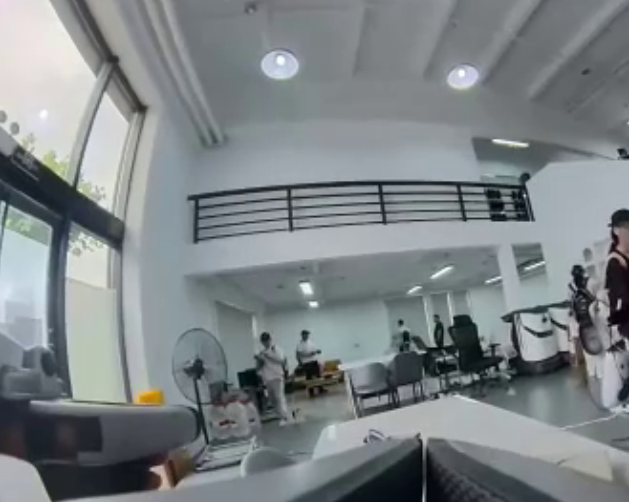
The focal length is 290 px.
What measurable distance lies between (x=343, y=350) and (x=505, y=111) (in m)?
6.68

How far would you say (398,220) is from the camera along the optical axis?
473.6 centimetres

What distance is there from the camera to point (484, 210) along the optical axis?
4776 mm

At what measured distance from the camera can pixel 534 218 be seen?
4504mm

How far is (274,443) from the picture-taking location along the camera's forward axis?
10.566 ft

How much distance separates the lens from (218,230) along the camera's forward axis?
4.82 m

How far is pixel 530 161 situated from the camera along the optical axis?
564.0 cm

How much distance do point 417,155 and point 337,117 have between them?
5.287 feet

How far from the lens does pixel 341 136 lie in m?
5.17

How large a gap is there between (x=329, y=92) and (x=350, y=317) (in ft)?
15.97

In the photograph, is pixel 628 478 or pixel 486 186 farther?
pixel 486 186

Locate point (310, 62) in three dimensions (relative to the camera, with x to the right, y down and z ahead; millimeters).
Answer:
(-269, -3320, 4946)

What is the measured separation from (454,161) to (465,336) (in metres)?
3.42

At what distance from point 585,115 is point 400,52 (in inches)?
187.49

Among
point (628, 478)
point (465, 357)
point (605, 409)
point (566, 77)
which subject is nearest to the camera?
point (628, 478)

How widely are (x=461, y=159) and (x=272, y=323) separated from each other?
217.15 inches

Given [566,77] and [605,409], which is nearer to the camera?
[605,409]

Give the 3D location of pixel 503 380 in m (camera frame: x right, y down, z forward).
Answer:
(2.617, 1.872, 3.199)

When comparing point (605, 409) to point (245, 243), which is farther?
point (245, 243)

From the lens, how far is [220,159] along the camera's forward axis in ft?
17.02

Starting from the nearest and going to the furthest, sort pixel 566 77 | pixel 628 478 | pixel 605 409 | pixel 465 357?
pixel 628 478 → pixel 605 409 → pixel 465 357 → pixel 566 77

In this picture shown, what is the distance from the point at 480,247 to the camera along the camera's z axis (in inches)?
170.70

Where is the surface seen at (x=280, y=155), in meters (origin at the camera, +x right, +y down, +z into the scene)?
(-0.624, -1.611, 5.123)
